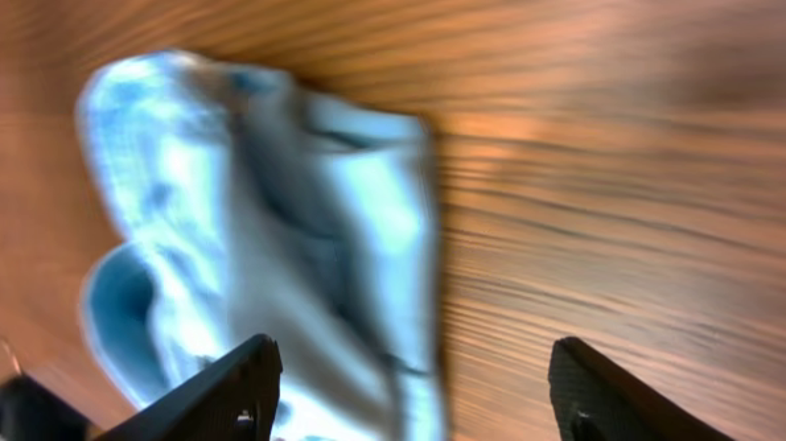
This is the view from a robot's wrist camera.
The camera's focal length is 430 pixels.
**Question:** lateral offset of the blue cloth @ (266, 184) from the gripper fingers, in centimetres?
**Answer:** Around 6.2 cm left.

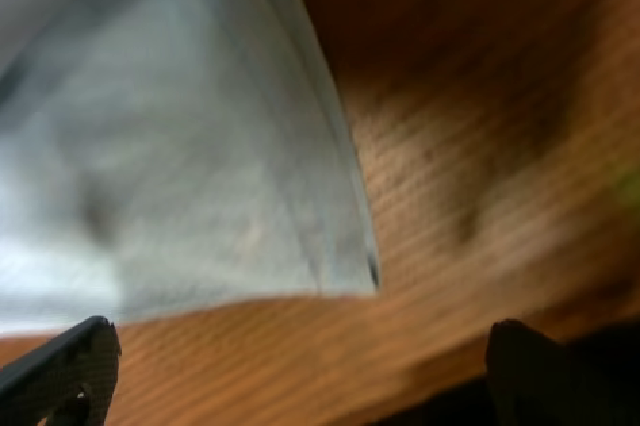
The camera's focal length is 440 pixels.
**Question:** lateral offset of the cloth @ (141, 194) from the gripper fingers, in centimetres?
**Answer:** Around 3.7 cm left.

